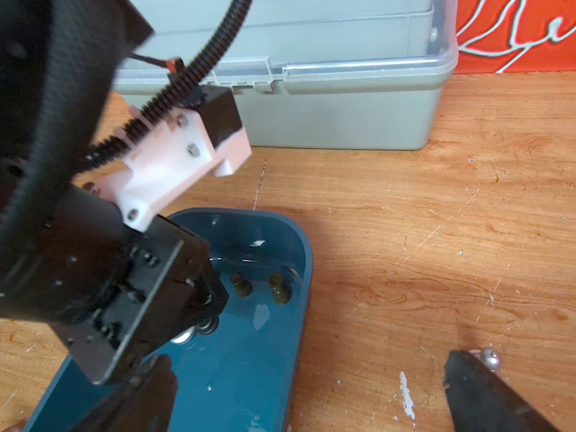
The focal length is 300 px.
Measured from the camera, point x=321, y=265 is 11.8in away.
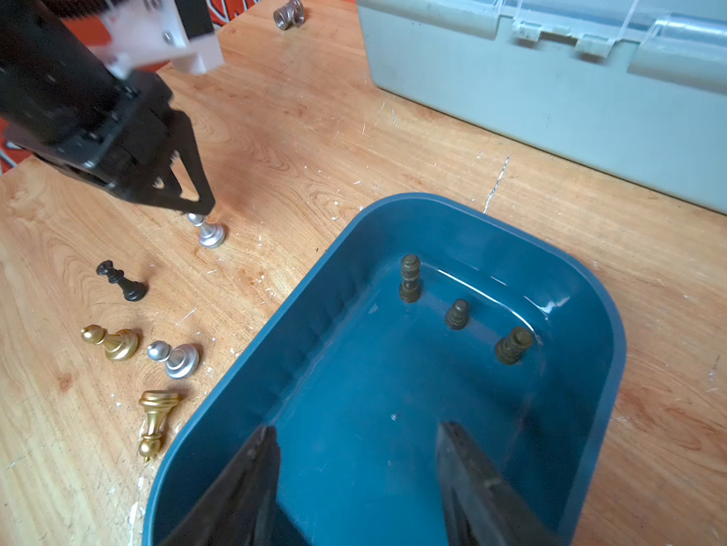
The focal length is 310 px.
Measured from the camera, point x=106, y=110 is 6.6in away.
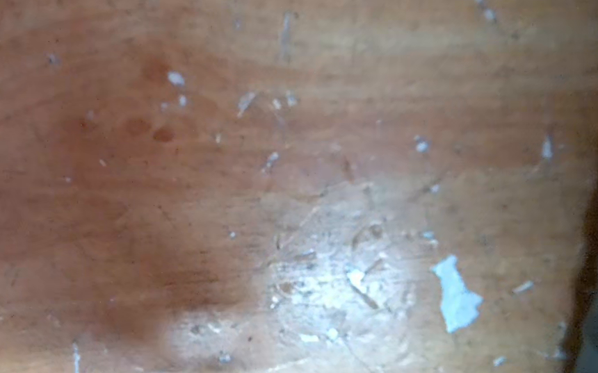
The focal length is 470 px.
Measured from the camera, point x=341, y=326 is 4.5in away.
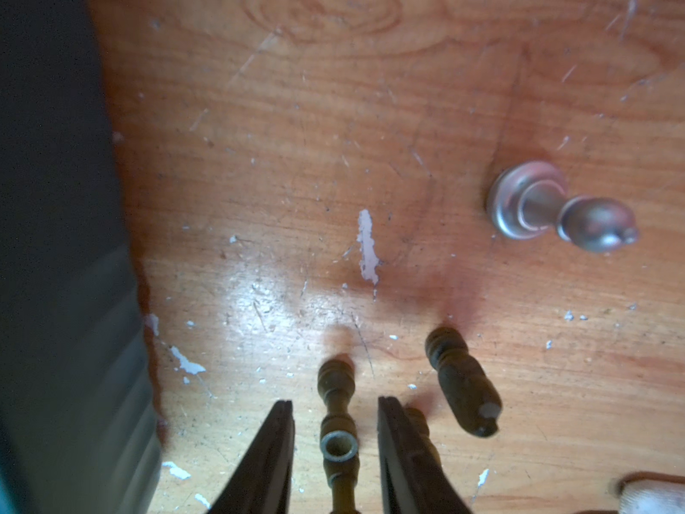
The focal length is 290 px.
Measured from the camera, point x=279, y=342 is 4.8in away.
